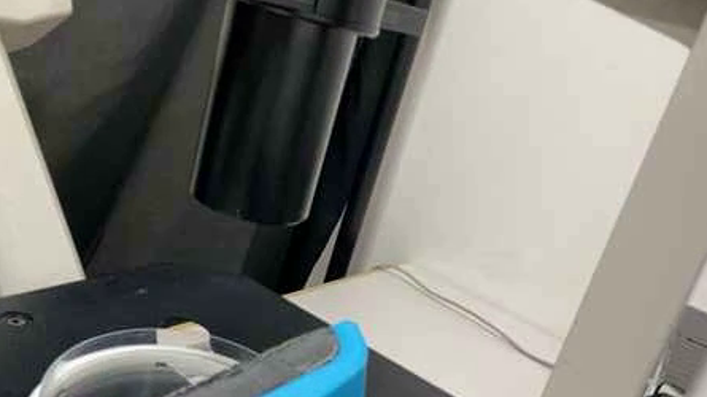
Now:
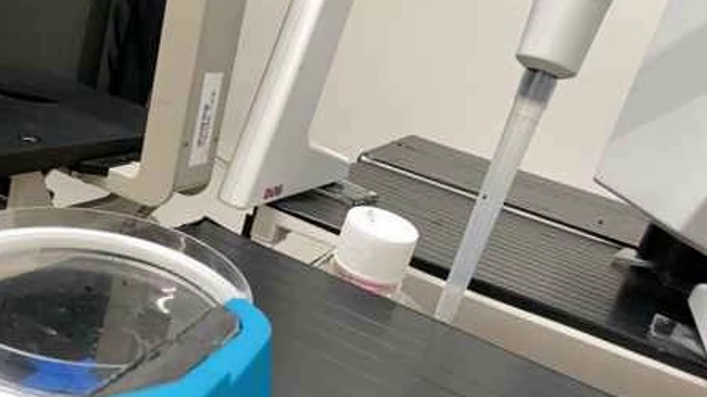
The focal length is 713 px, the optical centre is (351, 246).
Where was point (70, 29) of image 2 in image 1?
hidden
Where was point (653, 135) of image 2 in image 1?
out of view
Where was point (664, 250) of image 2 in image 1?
out of view
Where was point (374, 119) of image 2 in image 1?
hidden
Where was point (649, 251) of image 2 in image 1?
out of view
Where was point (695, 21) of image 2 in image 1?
out of view
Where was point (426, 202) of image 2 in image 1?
out of view
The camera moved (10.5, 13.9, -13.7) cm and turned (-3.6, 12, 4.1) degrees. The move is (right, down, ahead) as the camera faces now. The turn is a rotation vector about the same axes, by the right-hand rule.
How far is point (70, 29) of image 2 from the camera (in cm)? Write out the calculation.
Match in image 1: hidden, so can't triangulate
Depth: about 112.6 cm
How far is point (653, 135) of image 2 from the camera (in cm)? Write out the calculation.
Match in image 1: out of view, so can't triangulate
Depth: about 56.4 cm
